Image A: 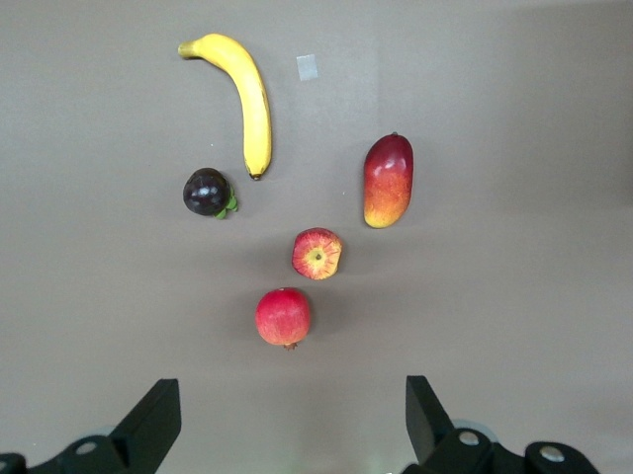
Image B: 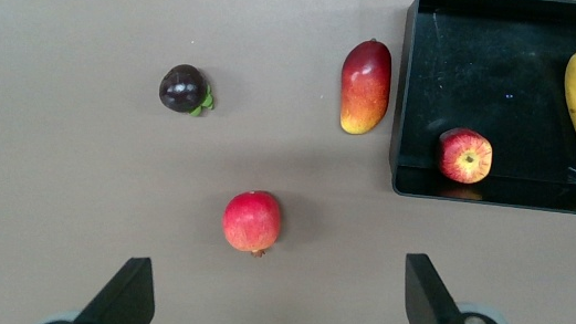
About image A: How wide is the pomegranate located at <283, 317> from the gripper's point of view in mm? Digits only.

76

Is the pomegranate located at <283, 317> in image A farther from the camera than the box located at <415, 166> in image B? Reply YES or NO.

NO.

